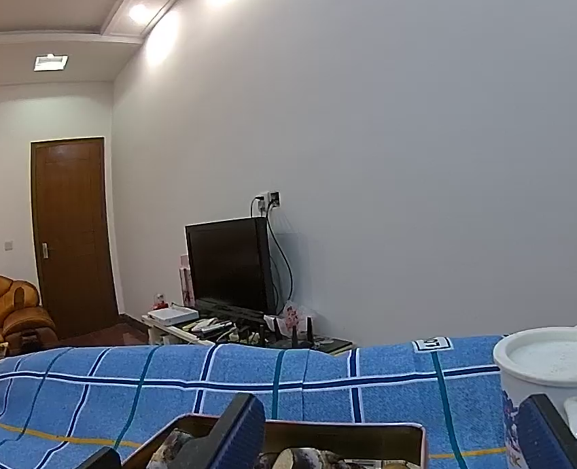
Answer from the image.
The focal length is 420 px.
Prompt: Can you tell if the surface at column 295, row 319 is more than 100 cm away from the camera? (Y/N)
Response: Y

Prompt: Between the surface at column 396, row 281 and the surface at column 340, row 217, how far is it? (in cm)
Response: 36.1 cm

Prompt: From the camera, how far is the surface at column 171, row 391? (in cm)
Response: 39.8 cm

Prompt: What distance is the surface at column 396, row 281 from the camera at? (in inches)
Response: 58.2 in

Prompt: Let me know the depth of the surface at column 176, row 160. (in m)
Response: 2.926 m

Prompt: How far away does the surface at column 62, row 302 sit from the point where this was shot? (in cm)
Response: 403.3 cm

